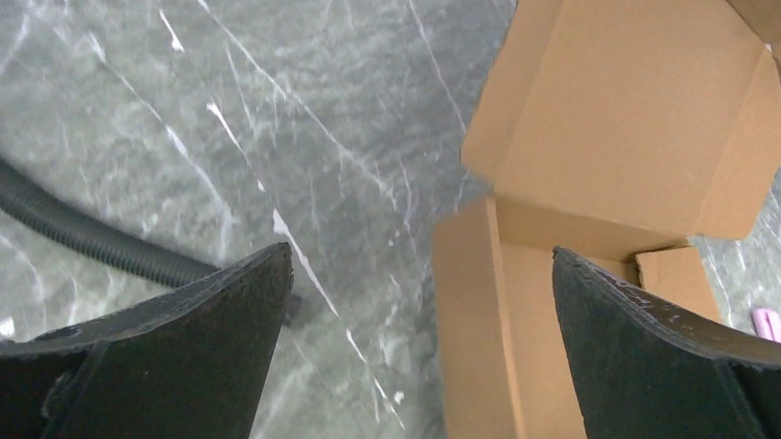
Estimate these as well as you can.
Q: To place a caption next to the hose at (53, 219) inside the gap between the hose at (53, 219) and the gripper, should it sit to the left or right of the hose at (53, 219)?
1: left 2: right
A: 2
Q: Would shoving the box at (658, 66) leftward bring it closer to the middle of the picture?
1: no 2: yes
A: 2
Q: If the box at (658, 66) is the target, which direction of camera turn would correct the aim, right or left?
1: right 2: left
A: 1
